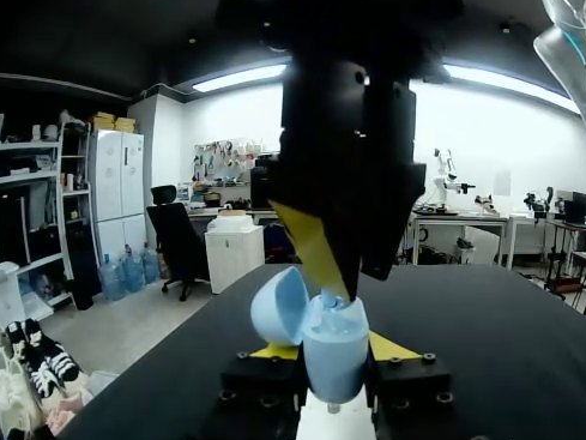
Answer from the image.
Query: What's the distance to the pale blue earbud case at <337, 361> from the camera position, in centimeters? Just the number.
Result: 8.2
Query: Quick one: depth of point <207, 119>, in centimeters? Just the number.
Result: 348.3
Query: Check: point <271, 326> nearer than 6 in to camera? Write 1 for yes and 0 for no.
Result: 1
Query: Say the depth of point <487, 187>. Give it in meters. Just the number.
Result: 2.412
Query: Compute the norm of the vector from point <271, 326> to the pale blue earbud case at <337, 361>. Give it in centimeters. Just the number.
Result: 2.8
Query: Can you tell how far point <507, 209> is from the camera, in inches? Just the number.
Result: 75.5
